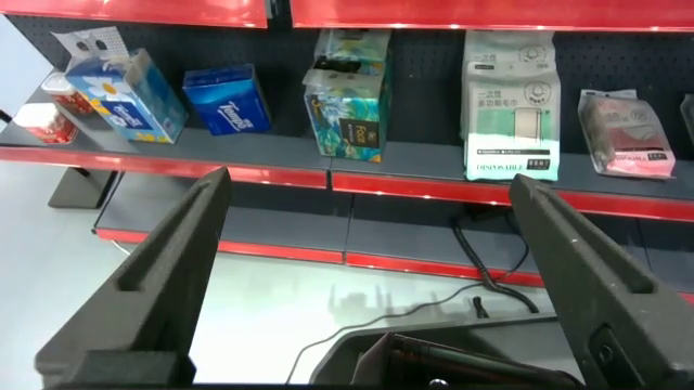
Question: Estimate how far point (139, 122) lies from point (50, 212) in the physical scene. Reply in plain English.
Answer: I'd say 1.115 meters.

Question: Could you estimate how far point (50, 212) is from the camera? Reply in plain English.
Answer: It's 1.516 meters away.

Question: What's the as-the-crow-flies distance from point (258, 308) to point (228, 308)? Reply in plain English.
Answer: approx 0.103 meters

